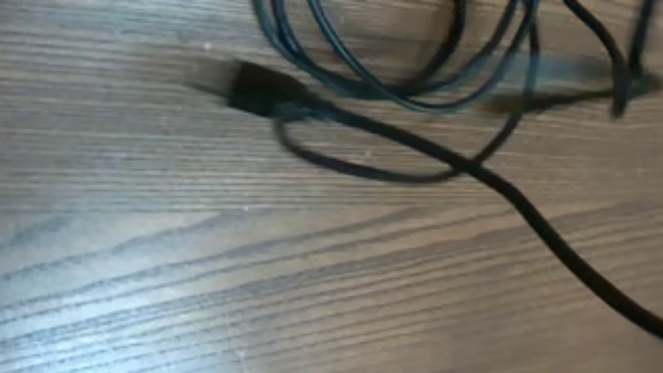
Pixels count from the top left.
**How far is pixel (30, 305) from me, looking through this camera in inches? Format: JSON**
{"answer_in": 12.6}

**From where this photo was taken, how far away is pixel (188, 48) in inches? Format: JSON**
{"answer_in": 12.2}

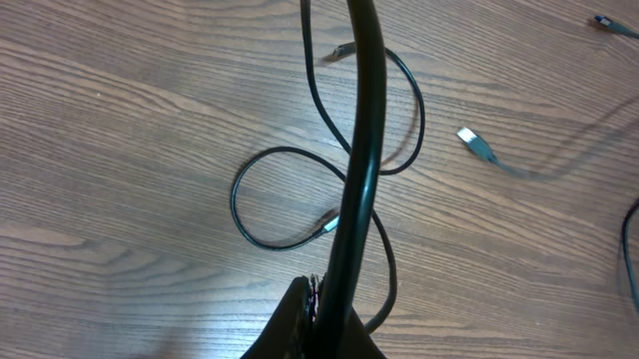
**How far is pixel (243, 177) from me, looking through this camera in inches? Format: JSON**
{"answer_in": 13.2}

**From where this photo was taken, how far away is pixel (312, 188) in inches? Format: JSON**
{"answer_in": 13.6}

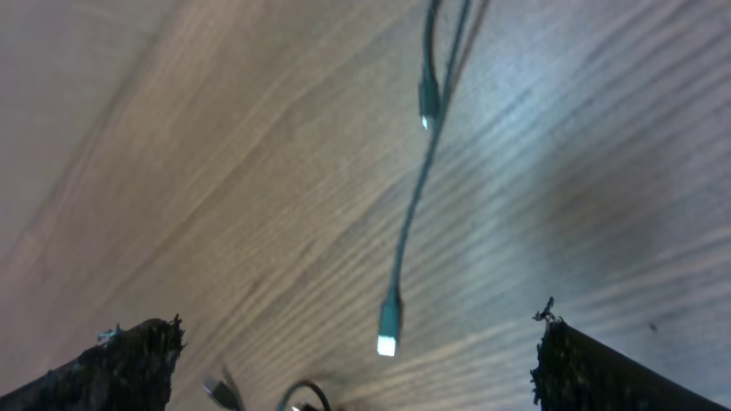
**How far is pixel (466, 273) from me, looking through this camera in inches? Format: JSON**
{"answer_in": 10.0}

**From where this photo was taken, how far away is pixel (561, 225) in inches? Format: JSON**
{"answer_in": 8.8}

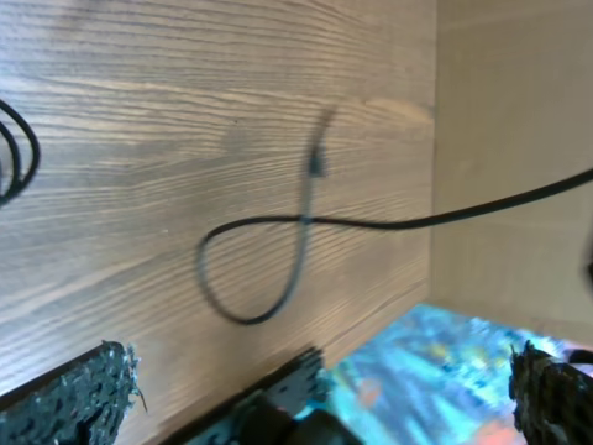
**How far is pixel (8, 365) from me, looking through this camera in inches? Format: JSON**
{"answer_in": 13.1}

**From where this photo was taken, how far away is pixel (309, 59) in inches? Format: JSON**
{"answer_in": 21.0}

